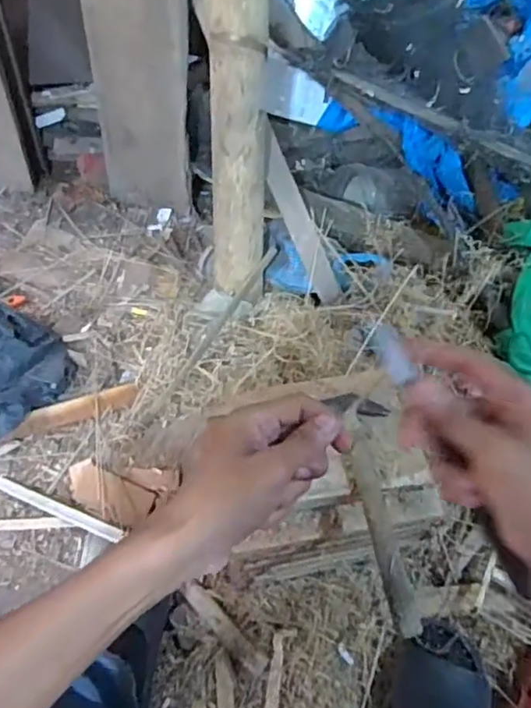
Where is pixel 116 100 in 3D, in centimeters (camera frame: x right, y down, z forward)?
(-27.1, -46.2, 104.5)

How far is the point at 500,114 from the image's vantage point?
1.001 metres

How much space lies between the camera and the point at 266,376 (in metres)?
0.902

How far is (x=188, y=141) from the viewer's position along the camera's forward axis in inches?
42.87

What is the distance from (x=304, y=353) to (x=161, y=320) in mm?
269

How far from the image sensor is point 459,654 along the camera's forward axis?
785 millimetres

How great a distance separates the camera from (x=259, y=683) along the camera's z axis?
78.6 cm

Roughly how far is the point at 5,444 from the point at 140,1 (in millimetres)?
706

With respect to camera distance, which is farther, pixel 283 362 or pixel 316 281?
pixel 316 281

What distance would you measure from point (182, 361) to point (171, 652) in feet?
1.295

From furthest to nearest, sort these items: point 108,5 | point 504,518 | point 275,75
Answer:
point 275,75 > point 108,5 > point 504,518

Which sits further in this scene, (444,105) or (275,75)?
(275,75)

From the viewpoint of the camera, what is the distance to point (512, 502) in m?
0.346

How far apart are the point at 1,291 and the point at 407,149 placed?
77.1cm

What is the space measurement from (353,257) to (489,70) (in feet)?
1.259

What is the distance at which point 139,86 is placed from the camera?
1.011m

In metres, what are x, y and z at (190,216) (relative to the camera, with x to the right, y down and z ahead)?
(-0.153, -0.282, 1.193)

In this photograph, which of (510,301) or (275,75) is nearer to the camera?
(510,301)

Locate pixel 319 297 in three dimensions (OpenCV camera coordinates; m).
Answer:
(0.087, -0.099, 1.005)

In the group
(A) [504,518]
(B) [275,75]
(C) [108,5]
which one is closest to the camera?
(A) [504,518]

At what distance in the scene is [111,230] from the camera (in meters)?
1.171

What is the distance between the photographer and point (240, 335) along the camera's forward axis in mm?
974

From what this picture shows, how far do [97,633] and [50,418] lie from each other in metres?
0.653
